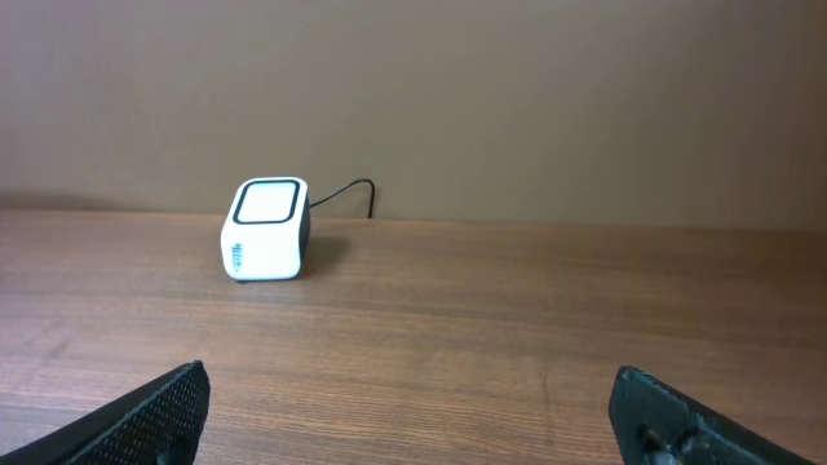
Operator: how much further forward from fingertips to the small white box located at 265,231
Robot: 35.6cm
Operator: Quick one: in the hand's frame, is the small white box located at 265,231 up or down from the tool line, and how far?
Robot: 12.6cm down
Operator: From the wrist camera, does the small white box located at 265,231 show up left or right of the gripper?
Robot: left
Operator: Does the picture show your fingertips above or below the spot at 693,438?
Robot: above
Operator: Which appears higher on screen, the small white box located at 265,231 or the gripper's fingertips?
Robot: the small white box located at 265,231
